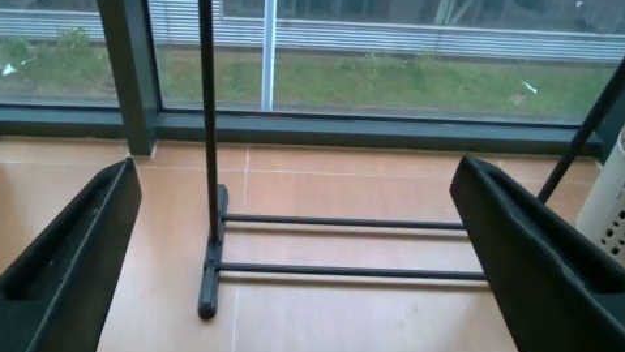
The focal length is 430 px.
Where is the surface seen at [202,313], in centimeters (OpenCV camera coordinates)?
(-22.1, 27.8, 83.2)

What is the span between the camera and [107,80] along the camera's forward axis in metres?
1.20

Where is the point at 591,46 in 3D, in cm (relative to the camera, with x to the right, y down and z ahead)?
(79.7, -37.2, 131.4)

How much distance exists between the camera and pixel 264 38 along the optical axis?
114.2cm

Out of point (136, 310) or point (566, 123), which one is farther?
point (566, 123)

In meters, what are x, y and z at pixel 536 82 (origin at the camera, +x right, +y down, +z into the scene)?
(0.675, -0.282, 1.368)

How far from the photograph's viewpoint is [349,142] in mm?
1303

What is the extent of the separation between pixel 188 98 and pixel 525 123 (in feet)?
3.51

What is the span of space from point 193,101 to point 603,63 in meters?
1.22

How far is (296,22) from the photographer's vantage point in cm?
112.5

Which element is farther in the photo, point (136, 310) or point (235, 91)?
point (235, 91)

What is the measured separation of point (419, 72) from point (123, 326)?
1.03 meters

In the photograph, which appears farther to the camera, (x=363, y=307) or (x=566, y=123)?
(x=566, y=123)

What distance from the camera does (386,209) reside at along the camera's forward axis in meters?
1.15

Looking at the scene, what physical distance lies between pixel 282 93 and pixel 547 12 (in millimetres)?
743

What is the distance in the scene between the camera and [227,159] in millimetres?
1192

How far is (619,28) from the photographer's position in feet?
4.22

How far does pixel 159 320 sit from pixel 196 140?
22.11 inches

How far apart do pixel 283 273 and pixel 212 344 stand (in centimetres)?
22.6

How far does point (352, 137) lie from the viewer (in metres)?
1.29

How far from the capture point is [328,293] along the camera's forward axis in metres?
0.93
